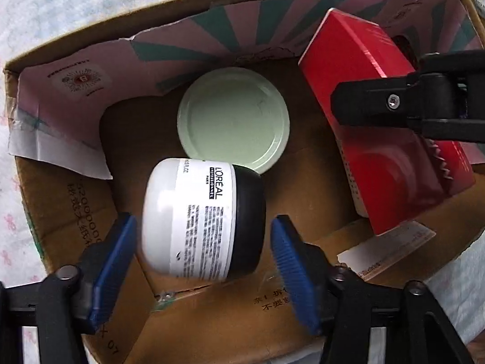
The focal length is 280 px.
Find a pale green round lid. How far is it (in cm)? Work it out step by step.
Position in the image: (233, 117)
Edge pixels: (180, 105), (289, 129)
Span in the image = √((289 − 180)² + (129 − 105)²) = 112 px
Physical span ≈ 6.7 cm
Depth = focal length × physical span / span in the image = 280 × 6.7 / 112 = 16.8 cm
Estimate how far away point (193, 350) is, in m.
0.12
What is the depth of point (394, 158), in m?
0.10
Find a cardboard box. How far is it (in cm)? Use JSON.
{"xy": [238, 323], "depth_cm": 13.1}
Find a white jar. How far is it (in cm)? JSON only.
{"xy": [203, 214], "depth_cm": 8.5}
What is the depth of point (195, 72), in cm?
17.6
